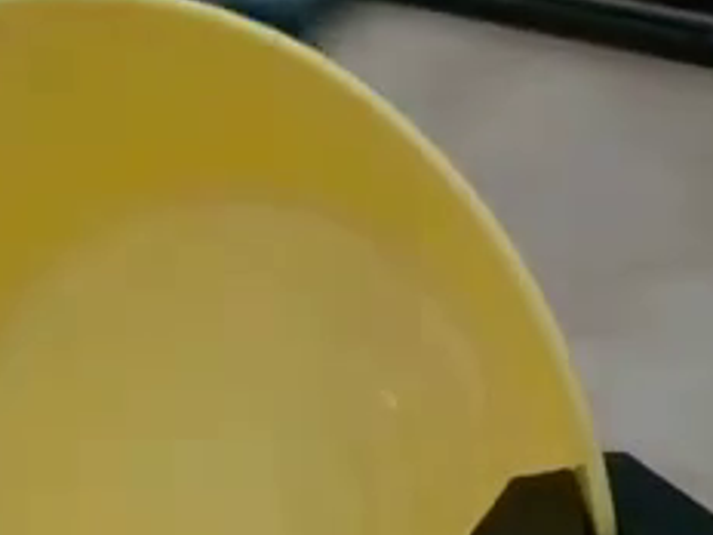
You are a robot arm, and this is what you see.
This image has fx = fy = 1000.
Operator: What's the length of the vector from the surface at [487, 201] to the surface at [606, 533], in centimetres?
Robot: Looks like 49.5 cm.
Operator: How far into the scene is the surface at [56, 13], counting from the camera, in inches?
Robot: Depth: 4.5 in.
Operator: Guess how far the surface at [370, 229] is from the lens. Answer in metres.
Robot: Its depth is about 0.123 m.
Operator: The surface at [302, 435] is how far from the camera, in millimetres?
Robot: I'd say 135 mm.
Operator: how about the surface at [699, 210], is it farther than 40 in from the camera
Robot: nope
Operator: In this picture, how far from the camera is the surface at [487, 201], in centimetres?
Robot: About 57.2 cm from the camera.
